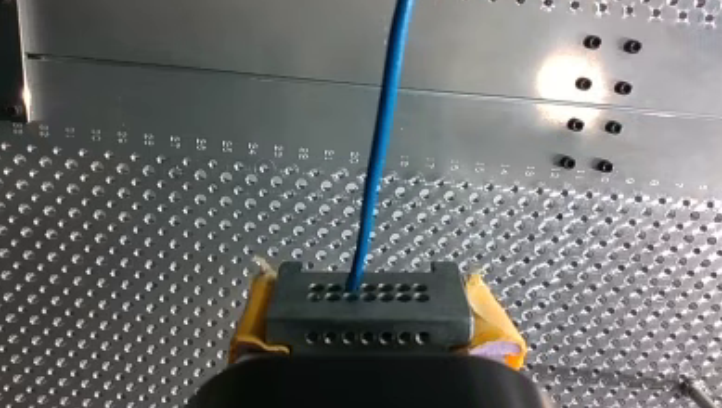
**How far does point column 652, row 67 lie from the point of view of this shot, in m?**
0.424 m.

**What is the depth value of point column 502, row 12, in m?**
0.411 m.

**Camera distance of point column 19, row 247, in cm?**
45.8 cm.

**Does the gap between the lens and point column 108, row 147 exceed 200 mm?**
Yes.

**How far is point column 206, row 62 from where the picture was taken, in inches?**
16.5 in.

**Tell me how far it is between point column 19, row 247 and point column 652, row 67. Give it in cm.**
51.8 cm.

